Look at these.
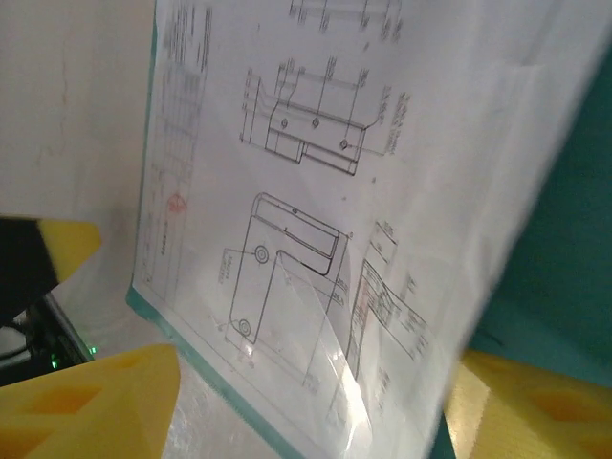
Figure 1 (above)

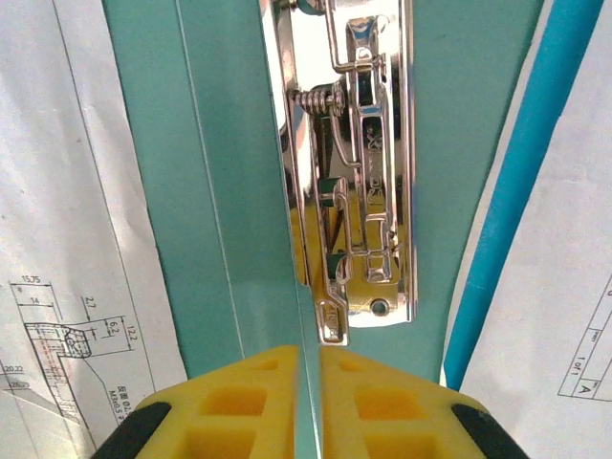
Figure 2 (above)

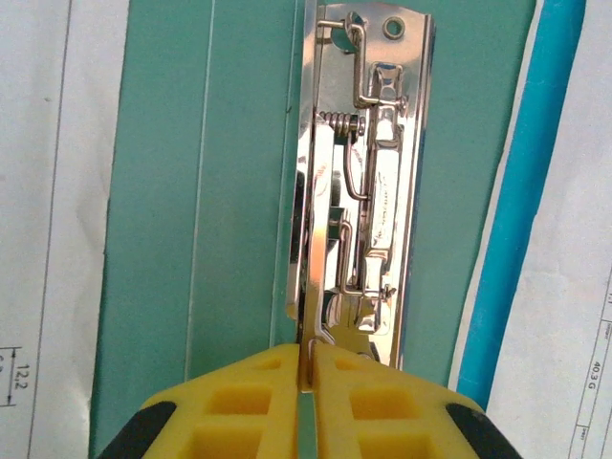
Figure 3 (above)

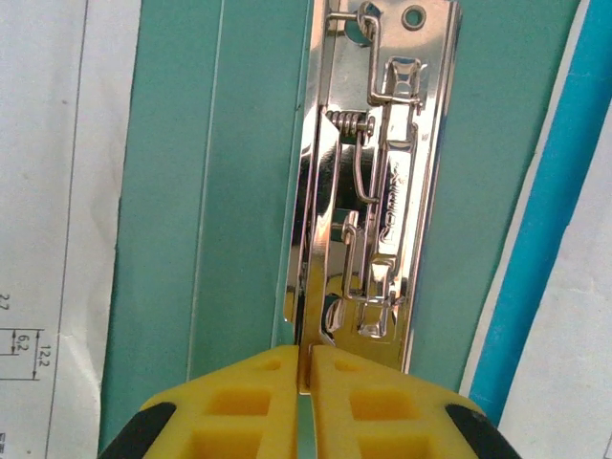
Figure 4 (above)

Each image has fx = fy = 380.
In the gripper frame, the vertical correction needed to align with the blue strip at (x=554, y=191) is 3.8 cm up.
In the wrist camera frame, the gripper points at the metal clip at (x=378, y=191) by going up.
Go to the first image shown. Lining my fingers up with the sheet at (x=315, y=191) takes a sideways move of 0.2 cm to the right.
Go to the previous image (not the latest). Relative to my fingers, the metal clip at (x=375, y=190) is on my right.
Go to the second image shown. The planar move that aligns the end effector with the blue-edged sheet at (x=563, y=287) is 7.4 cm to the right and 0.8 cm up.
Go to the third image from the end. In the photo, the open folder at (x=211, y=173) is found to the left of the gripper.
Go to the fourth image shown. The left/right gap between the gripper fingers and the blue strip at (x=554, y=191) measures 6.3 cm to the right.
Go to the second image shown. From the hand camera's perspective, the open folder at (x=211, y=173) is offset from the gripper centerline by 4.0 cm up.
